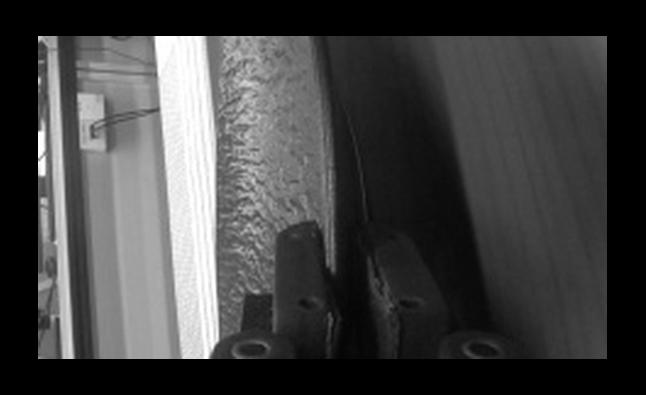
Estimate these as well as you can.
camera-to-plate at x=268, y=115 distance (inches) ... 6.7
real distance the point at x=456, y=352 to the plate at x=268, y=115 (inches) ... 4.5
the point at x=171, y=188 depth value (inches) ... 20.6
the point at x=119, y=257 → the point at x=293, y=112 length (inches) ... 57.7
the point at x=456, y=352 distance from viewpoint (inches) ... 2.8
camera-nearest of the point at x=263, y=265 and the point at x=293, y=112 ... point at x=293, y=112
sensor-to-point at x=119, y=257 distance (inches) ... 58.3
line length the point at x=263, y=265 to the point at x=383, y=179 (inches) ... 1.9
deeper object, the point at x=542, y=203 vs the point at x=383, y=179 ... point at x=383, y=179
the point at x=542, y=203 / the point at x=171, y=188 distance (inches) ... 17.7
